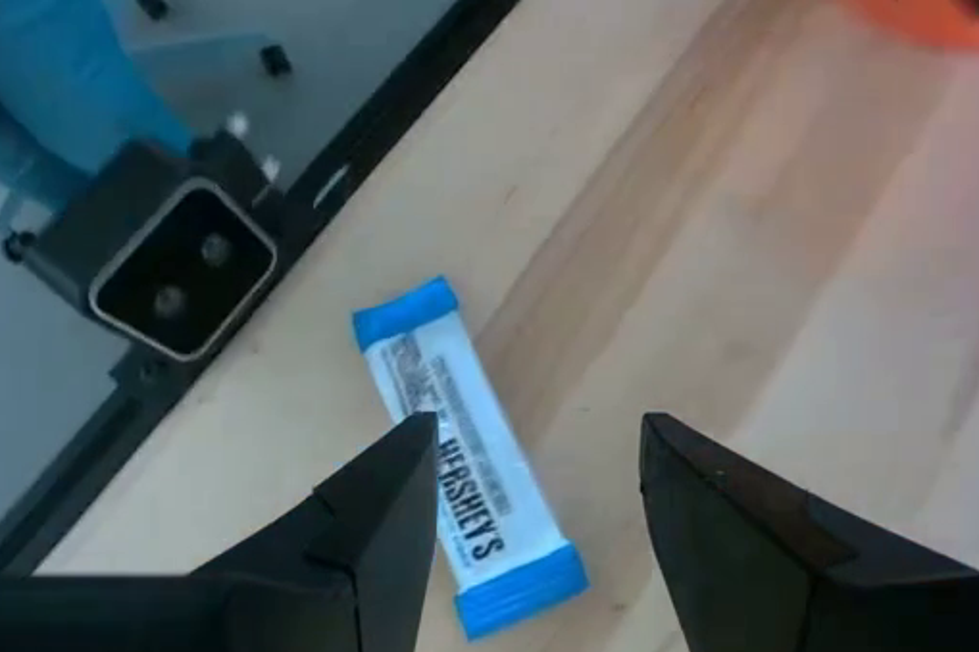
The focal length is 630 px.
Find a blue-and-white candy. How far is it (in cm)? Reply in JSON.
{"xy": [464, 472], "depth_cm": 16.1}
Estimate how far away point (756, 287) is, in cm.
18.3
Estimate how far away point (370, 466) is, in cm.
8.4
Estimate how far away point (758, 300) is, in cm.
18.2
